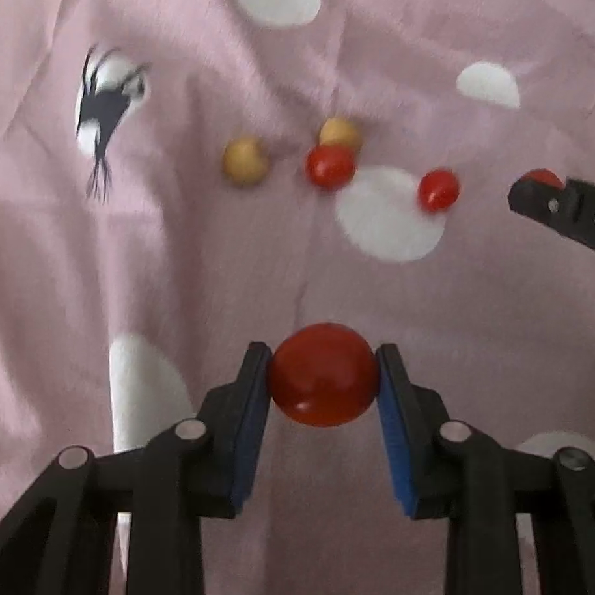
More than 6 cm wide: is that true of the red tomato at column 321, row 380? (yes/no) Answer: no
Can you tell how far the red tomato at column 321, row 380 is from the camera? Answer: approx. 4.1 in
